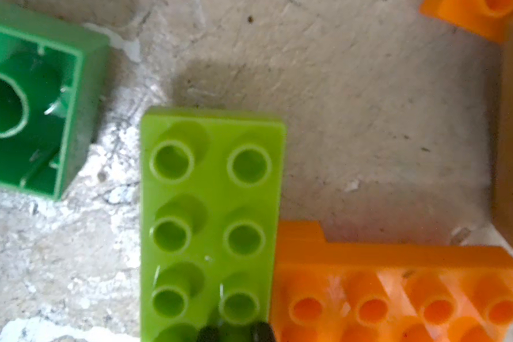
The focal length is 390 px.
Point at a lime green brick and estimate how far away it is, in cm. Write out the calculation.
Location: (214, 155)
Endpoints: (201, 327), (214, 110)
Apparent size = √((214 − 201)² + (327 − 110)²) = 217 px
True size ≈ 4.8 cm
Distance from the camera = focal length × true size / apparent size = 390 × 4.8 / 217 = 8.6 cm
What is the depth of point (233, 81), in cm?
9.9
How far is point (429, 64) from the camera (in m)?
0.10
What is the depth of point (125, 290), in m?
0.12
